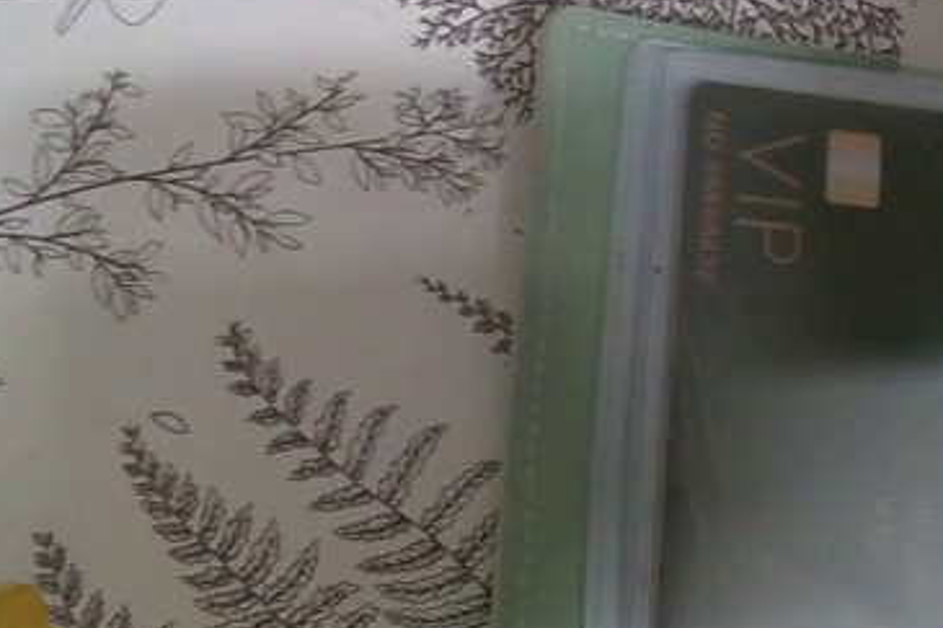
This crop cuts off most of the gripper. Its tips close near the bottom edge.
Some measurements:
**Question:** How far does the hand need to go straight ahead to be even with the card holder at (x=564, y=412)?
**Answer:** 50 mm

